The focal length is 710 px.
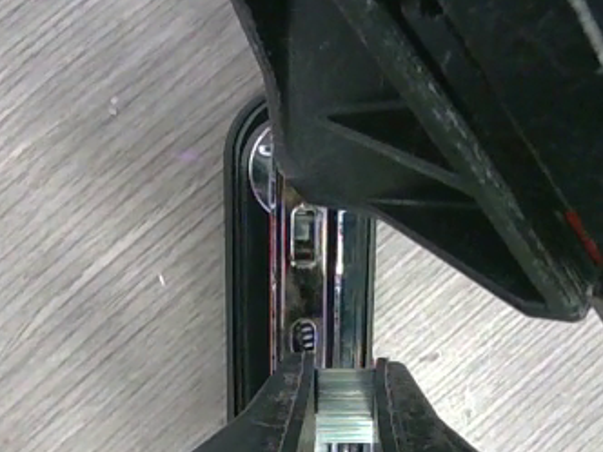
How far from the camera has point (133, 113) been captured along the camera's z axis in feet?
0.646

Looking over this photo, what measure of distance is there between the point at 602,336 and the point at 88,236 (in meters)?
0.150

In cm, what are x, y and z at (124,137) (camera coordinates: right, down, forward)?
(-4.7, -2.3, 19.7)

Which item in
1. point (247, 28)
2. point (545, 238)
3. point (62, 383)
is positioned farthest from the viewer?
point (62, 383)

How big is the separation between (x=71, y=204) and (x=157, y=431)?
6.6 centimetres

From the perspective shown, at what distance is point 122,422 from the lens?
19.7 centimetres

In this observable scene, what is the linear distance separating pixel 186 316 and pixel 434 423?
10.9 centimetres

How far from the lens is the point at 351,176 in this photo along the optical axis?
13.2 cm

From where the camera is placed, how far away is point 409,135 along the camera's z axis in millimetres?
100

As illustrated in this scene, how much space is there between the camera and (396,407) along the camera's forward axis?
10.9 centimetres

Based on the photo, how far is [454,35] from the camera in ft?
0.211

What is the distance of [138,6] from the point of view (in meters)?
0.197

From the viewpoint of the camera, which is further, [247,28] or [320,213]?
[320,213]

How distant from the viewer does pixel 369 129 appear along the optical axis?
108 mm

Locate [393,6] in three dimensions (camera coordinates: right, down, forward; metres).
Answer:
(0.008, -0.020, 0.066)

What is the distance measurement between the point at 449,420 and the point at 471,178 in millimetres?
142

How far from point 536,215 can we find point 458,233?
3.5 centimetres

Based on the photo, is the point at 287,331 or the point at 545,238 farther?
the point at 287,331

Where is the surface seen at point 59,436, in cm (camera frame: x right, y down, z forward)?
(-6.7, 5.8, 19.6)

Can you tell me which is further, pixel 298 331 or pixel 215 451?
pixel 298 331

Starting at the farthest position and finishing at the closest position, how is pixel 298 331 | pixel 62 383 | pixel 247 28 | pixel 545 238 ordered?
pixel 62 383 > pixel 298 331 > pixel 247 28 > pixel 545 238

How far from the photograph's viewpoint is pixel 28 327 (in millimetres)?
195
